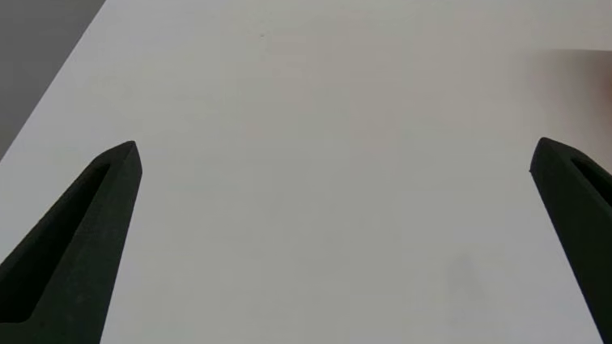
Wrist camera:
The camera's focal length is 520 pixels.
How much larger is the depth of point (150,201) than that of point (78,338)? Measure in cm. 27.0 centimeters.
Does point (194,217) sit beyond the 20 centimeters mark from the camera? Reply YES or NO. YES.
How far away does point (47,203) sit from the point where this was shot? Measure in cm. 34.6 centimeters.
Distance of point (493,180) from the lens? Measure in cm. 37.2 centimeters.
